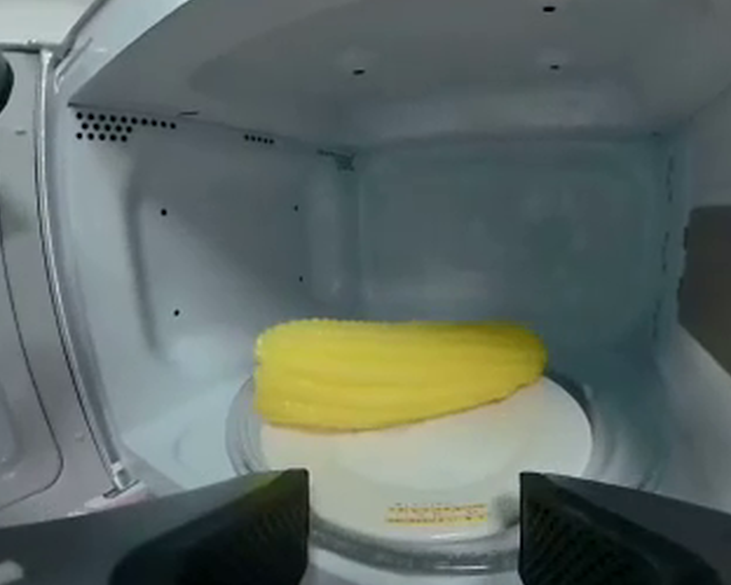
Input: Estimate the camera's range to pixel (401,146). [m] Just the number.
Output: 0.294
Input: Estimate the camera's range to pixel (633,288). [m] Just the number.
Output: 0.227
Input: Estimate the camera's range to pixel (108,354). [m] Just the number.
Output: 0.169
Input: Estimate the camera's range to pixel (415,225). [m] Just the number.
Output: 0.320
Input: Estimate the camera's range to pixel (593,455). [m] Just the number.
Output: 0.134
Input: Estimate the camera's range to pixel (483,17). [m] Just the number.
Output: 0.092
Input: Please report the distance between the lens and pixel (120,47). [m] Just the number.
Output: 0.099
Input: Calculate the distance from pixel (633,288) to pixel (415,225). [m] Just the number.
Output: 0.194
